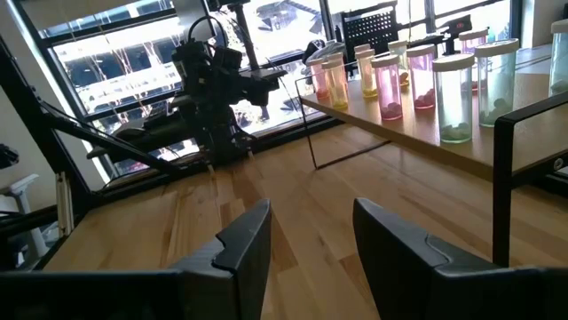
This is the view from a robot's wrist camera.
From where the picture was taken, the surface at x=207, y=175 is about 0.706 m away.
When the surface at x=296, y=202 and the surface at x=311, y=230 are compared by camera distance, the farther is the surface at x=296, y=202.
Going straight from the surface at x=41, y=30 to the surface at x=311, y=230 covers 3.991 m.
